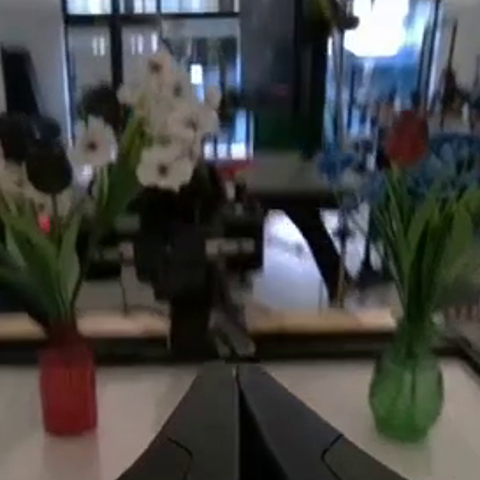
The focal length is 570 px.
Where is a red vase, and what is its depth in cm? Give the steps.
Location: (67, 384)
Opposite edges: (64, 324), (70, 435)
Apparent size = sqrt((70 - 64)^2 + (435 - 324)^2) = 111 px
Real size: about 12.2 cm
Depth = focal length * real size / apparent size = 570 * 12.2 / 111 = 62.6 cm
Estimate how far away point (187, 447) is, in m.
0.069
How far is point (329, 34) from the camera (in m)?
1.415
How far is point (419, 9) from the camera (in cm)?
489.1
